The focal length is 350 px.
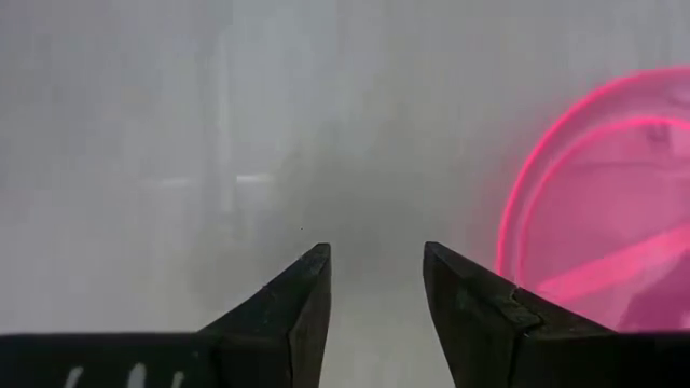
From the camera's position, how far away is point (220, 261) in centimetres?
14.5

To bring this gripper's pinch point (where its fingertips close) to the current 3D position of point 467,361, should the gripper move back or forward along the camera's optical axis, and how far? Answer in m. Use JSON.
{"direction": "back", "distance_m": 0.035}

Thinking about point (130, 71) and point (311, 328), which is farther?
point (130, 71)

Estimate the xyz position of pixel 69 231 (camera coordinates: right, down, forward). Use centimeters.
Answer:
(-11.1, 1.4, 13.8)

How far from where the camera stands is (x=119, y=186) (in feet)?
0.457

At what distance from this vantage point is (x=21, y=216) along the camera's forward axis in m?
0.136

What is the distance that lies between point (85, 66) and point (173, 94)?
3.5 cm

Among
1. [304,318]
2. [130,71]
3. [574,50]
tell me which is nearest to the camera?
[304,318]

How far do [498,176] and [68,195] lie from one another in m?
0.181

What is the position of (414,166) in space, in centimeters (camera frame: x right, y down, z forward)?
(2.9, -1.3, 15.3)

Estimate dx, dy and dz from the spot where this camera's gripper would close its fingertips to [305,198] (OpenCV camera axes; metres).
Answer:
(-0.028, -0.018, 0.038)

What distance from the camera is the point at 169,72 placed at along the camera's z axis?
14.0 centimetres

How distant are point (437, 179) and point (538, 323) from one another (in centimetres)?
10.2

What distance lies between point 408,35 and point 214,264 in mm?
128

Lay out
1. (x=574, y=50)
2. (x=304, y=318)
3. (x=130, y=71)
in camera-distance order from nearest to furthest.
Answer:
1. (x=304, y=318)
2. (x=130, y=71)
3. (x=574, y=50)

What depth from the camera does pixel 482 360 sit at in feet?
0.223

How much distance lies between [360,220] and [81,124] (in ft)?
0.389

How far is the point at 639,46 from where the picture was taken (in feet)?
0.532

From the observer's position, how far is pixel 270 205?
0.146m

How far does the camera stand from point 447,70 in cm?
15.3

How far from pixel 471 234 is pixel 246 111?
11.1 cm

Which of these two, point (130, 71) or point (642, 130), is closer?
point (130, 71)

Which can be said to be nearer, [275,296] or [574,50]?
[275,296]

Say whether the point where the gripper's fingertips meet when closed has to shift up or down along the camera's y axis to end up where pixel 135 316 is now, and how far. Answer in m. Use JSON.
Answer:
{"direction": "down", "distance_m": 0.030}

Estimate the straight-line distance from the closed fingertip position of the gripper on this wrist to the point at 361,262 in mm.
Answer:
43

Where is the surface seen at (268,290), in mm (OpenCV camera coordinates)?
(-16, 19, 71)

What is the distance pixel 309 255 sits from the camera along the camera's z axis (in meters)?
0.091
